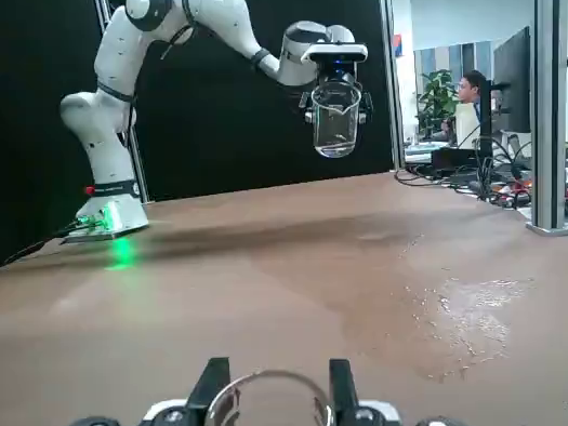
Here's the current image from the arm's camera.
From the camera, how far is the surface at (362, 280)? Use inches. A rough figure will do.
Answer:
Around 24 in.
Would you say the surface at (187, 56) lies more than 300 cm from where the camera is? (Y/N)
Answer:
N.
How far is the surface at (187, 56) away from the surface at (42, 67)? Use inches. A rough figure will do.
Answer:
Around 25 in.
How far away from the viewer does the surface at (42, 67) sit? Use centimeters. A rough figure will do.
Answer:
Around 134 cm.
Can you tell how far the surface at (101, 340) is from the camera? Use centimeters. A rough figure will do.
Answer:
Around 53 cm.
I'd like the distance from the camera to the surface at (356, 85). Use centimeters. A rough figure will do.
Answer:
Around 81 cm.
